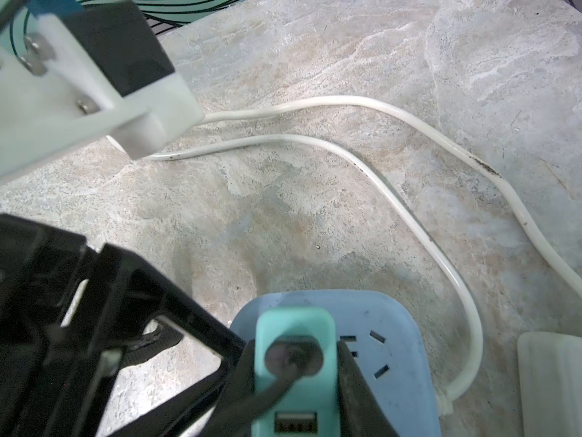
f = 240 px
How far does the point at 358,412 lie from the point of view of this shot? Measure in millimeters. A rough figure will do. 63mm
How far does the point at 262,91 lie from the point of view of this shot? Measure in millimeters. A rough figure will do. 218mm
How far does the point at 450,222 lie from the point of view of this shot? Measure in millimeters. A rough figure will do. 160mm
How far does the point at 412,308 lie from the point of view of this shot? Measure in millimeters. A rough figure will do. 144mm
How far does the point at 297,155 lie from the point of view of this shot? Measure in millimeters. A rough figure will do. 182mm
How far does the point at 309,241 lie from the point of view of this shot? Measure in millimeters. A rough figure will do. 160mm
